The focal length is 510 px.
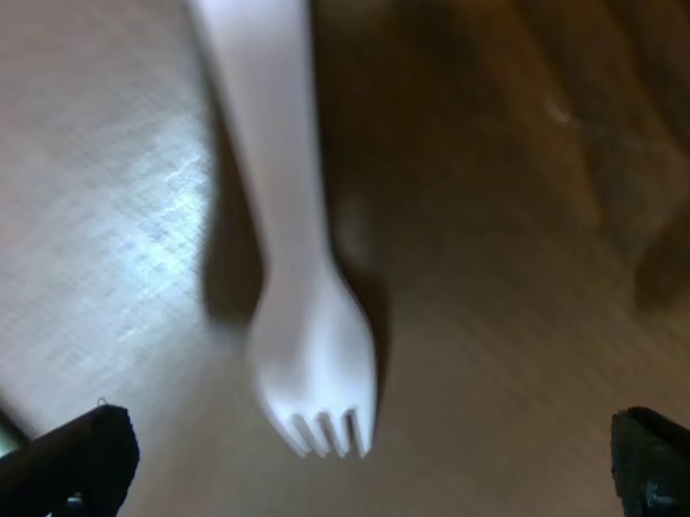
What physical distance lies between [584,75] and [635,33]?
10mm

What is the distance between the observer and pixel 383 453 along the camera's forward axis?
135mm

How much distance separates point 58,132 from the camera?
10.0 cm

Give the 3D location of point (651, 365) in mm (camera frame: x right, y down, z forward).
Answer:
(73, 25, 117)

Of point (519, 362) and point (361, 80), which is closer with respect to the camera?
point (361, 80)

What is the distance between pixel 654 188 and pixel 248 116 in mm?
80

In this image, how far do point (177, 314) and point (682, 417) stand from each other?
0.13 m

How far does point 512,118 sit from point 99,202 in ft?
0.27

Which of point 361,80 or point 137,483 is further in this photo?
point 137,483

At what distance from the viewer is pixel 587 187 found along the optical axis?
0.324 feet

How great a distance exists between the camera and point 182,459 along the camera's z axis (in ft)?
0.46

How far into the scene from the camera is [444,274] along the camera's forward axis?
0.359 feet

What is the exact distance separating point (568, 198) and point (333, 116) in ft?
0.16

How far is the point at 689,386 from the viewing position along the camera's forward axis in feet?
0.39

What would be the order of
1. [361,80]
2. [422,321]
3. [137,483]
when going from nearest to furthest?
[361,80] → [422,321] → [137,483]

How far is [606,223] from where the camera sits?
0.334 feet

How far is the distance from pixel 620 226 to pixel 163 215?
94mm

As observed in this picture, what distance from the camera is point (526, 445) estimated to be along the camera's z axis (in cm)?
13.1

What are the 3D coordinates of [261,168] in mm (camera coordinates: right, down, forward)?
(-16, -18, 100)

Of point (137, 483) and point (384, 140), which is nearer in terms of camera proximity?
point (384, 140)

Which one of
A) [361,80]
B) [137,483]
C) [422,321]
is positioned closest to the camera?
[361,80]

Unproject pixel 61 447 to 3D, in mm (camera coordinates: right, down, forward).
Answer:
(-44, 29, 80)

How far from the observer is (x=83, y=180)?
0.341ft
